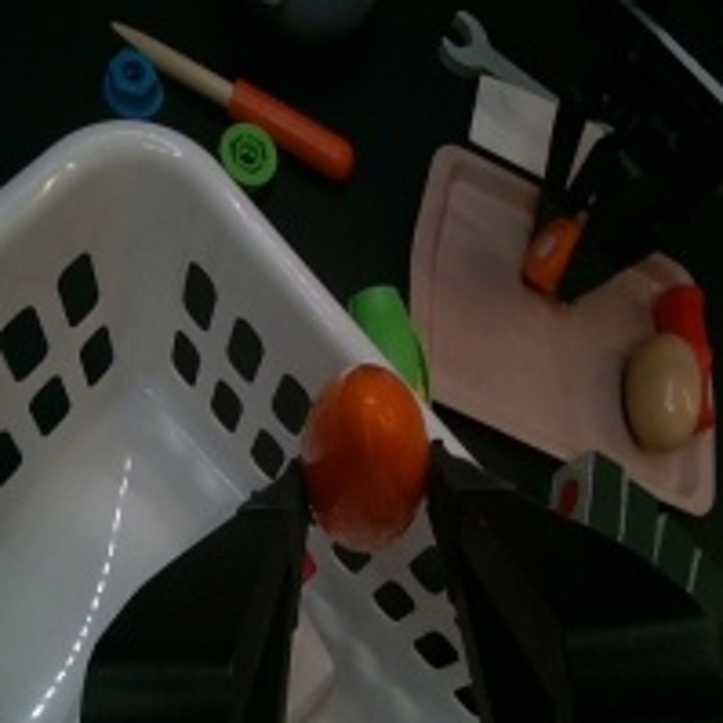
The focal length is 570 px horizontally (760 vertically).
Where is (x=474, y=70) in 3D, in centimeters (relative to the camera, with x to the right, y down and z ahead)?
(8.3, -16.1, 42.8)

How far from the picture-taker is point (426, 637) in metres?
0.263

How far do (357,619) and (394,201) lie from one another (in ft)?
0.647

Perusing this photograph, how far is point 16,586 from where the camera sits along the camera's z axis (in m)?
0.230

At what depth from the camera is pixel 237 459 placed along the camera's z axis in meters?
0.264

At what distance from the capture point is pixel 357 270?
1.121 feet

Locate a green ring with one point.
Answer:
[256, 150]

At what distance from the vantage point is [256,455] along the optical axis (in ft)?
0.869

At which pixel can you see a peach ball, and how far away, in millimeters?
[666,386], 354 millimeters

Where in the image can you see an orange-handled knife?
(241, 99)

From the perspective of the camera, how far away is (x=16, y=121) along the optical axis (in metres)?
0.298

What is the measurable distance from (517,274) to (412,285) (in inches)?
3.31

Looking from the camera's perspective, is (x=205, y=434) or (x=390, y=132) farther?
(x=390, y=132)

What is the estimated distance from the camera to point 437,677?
25.6 centimetres

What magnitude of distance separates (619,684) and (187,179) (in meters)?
0.173

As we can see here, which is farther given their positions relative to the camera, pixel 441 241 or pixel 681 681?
pixel 441 241

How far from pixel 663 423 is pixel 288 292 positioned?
268mm

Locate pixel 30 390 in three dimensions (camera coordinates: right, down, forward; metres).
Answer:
(-0.124, 0.008, 0.208)

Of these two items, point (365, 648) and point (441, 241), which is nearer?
point (365, 648)

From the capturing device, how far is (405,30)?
422mm

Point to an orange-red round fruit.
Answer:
(368, 452)

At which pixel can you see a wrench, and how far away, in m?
(492, 63), 0.436 m

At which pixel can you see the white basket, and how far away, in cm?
(96, 325), 22.6 cm
